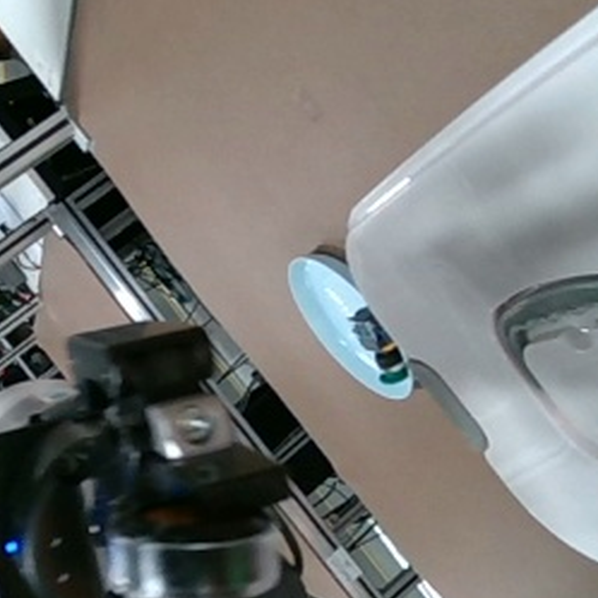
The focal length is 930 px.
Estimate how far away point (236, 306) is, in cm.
131.0
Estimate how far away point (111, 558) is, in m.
0.313
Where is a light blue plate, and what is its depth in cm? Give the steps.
Position in the image: (325, 294)
Endpoints: (303, 257), (389, 396)
Span in pixels = sqrt((389 - 303)**2 + (396 - 257)**2) = 163 px
Real span ~ 17.2 cm
Distance from the camera = focal length * real span / span in pixels = 930 * 17.2 / 163 = 98.1 cm
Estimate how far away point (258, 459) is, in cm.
30.9
